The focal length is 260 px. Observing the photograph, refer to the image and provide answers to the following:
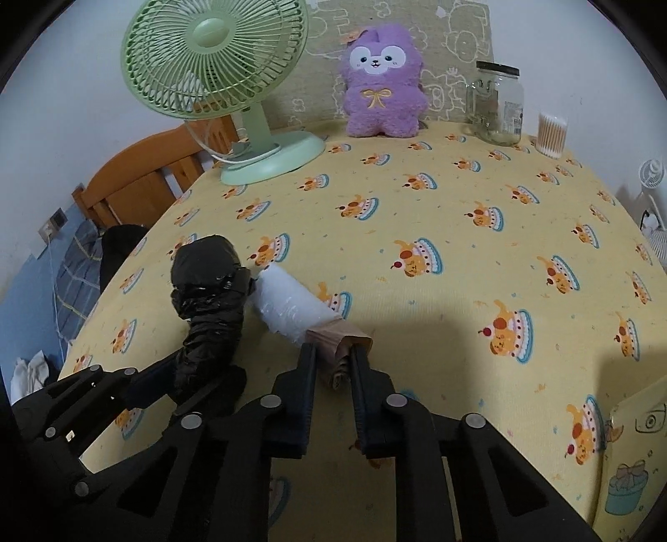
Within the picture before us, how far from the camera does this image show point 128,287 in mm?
224

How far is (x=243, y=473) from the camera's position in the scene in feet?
0.159

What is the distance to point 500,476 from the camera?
1.77 inches

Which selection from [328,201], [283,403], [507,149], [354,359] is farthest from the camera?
[507,149]

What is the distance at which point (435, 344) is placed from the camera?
130 mm

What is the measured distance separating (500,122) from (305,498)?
483 mm

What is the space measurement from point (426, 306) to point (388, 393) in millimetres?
76

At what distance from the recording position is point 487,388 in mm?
107

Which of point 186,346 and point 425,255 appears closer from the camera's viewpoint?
point 186,346

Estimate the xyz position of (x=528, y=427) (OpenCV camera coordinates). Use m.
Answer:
(0.099, 0.070, 0.086)

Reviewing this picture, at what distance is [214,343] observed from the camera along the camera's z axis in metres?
0.116

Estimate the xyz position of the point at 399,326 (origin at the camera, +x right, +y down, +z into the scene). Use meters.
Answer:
(0.039, 0.022, 0.142)

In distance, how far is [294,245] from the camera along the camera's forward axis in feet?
0.679

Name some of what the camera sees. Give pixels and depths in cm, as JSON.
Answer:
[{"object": "brown cardboard core", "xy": [329, 338], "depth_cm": 11.9}, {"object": "purple plush toy", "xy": [382, 84], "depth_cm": 28.8}, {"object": "black roll", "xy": [209, 292], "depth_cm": 12.3}]

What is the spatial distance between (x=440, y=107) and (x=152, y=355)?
22.39 inches

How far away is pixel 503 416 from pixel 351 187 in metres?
0.239

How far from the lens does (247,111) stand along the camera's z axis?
0.288m

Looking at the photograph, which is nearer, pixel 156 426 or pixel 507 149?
pixel 156 426
